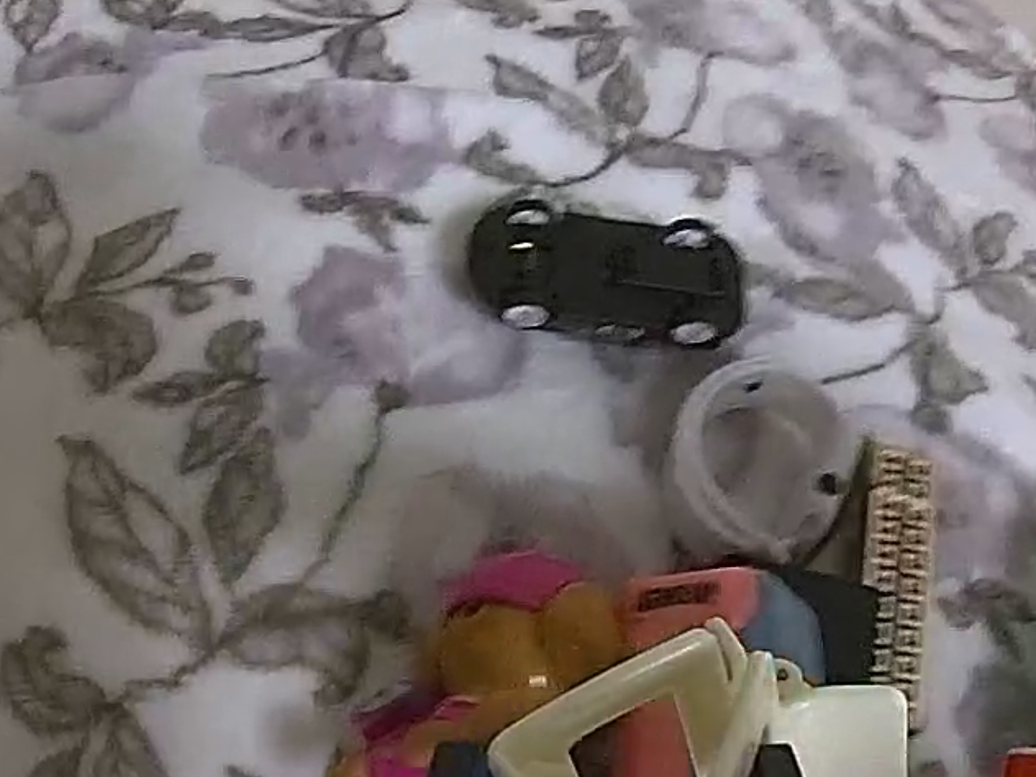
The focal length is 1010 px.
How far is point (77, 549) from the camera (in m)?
0.207
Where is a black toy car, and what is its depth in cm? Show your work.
Pixel: (612, 281)
Opposite edges: (467, 254), (743, 294)
Size in pixels = sqrt((743 - 467)^2 + (294 - 254)^2) = 279 px
Physical size: about 7.3 cm
Distance = focal length * physical size / size in pixels = 1010 * 7.3 / 279 = 26.4 cm
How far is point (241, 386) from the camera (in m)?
0.235
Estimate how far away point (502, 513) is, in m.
0.241
